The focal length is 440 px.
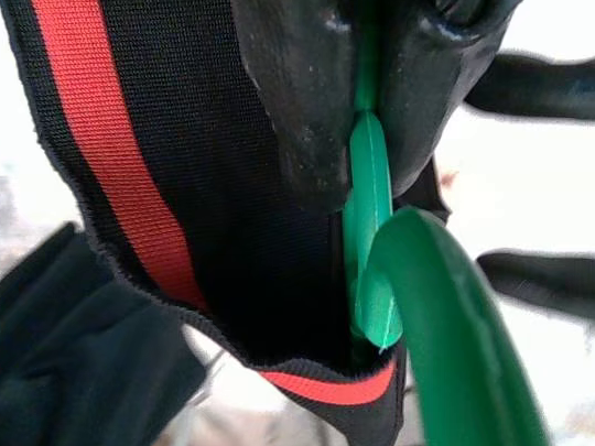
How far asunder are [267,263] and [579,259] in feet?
0.326

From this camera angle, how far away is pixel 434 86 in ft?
0.191

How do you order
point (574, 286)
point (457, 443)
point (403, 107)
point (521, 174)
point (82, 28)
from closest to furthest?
point (457, 443) < point (403, 107) < point (82, 28) < point (574, 286) < point (521, 174)

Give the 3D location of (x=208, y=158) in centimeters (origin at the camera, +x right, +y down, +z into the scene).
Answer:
(-2.0, -1.5, 9.9)

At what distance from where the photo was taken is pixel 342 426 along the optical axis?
11.5 centimetres

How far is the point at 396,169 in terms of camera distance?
2.85 inches

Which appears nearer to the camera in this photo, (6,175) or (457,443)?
(457,443)

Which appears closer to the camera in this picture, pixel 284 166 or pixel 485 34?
pixel 485 34

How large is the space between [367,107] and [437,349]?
3.6 cm

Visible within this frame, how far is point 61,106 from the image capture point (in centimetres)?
9.1

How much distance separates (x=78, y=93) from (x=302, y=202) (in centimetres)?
5.1

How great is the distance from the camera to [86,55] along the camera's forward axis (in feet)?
0.294

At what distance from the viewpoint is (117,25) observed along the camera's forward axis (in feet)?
0.291

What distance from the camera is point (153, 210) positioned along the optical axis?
10.1 centimetres

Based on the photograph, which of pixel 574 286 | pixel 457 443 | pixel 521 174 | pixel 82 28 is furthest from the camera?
pixel 521 174

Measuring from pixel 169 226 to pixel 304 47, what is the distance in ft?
0.203

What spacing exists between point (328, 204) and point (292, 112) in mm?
24

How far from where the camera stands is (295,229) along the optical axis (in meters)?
0.107

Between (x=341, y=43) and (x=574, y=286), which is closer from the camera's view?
(x=341, y=43)

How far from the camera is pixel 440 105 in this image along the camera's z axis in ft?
0.202

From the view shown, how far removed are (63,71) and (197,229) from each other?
4.3cm

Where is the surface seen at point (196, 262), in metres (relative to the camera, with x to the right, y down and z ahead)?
(-0.024, 0.009, 0.106)

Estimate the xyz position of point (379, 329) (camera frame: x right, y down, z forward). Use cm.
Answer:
(1.4, 1.8, 7.3)
